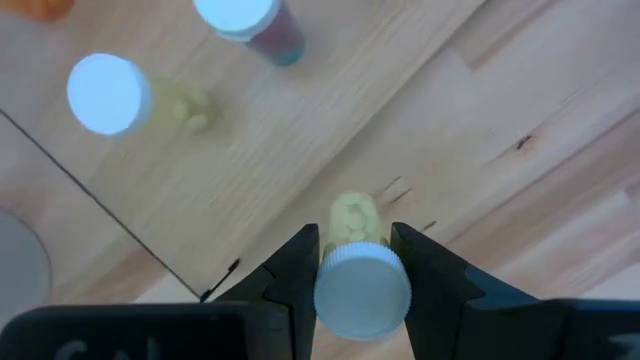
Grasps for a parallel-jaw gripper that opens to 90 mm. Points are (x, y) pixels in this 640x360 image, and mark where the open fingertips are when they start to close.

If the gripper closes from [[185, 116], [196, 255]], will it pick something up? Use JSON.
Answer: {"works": false, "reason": "finger_hits_object"}

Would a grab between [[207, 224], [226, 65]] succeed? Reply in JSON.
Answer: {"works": false, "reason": "slips"}

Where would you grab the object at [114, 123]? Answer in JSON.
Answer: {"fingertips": [[154, 158], [162, 45]]}

